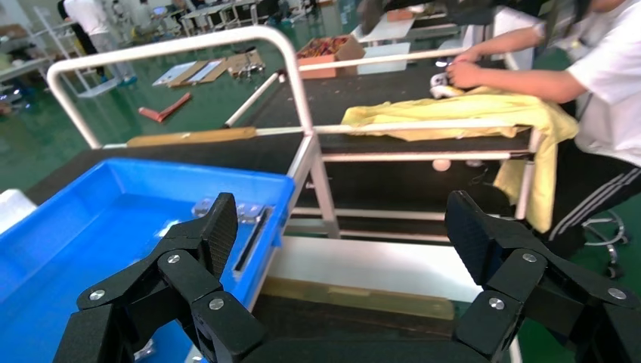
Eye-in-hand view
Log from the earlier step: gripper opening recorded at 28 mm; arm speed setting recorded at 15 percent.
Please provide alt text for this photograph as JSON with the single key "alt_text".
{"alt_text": "Wrist-level view of a black two-fingered gripper in a workshop with a green floor, beside a blue bin and a white tubular frame, with a person handling yellow fabric nearby."}
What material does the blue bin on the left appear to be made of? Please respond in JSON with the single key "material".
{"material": "plastic"}
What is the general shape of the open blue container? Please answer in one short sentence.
The open blue container is a rectangular tray with raised sides.
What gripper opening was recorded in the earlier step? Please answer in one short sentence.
The recorded gripper opening was 28 mm.
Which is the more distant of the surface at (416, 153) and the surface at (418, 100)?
the surface at (418, 100)
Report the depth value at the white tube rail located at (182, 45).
68.7 cm
